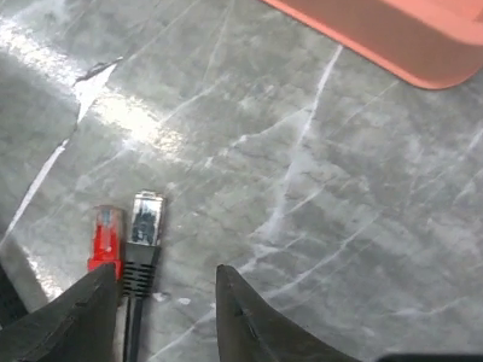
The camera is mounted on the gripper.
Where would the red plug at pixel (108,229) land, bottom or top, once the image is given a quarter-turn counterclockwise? bottom
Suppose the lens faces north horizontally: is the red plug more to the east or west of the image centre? west
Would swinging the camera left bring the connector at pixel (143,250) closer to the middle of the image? yes
